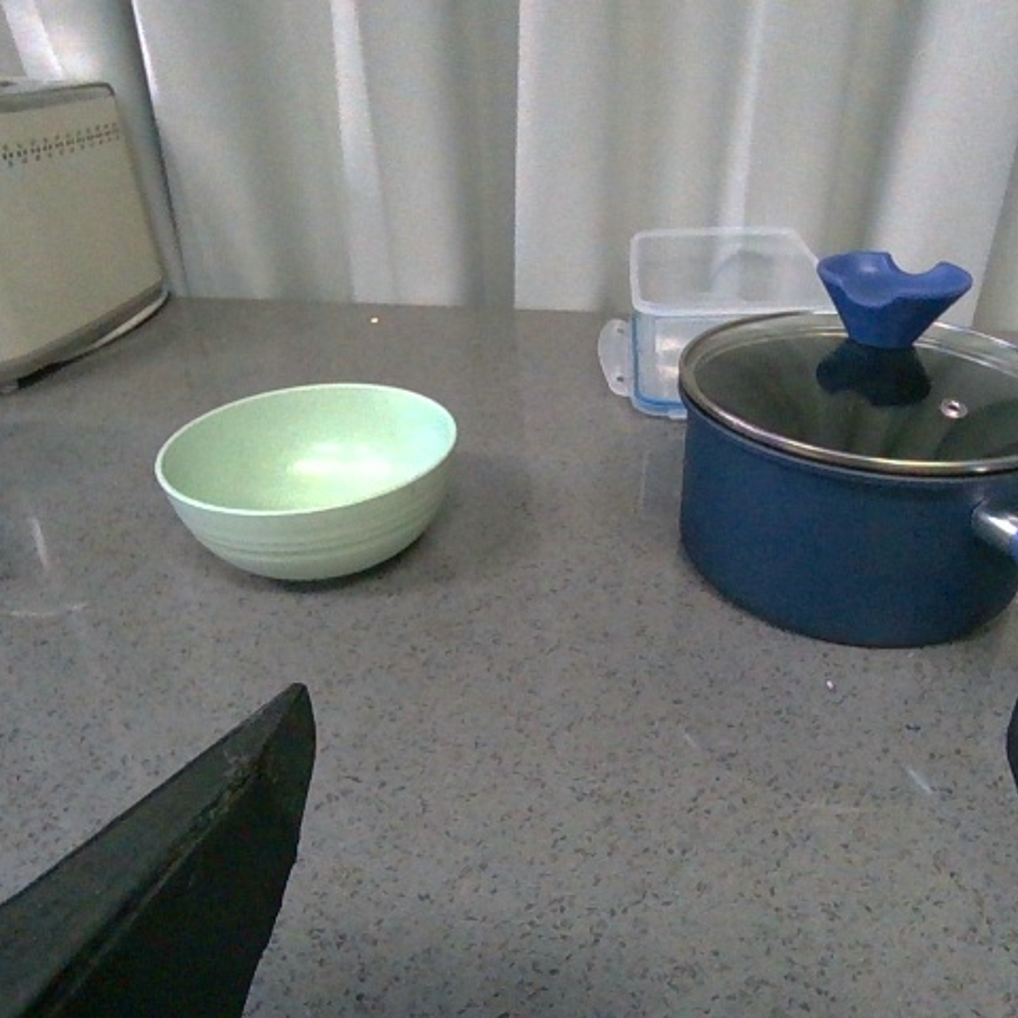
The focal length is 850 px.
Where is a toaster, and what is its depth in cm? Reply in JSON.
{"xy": [26, 242], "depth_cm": 55.8}
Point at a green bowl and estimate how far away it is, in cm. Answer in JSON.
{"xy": [312, 482], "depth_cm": 43.2}
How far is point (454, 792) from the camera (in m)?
0.279
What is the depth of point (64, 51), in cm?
64.9
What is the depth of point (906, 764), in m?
0.288
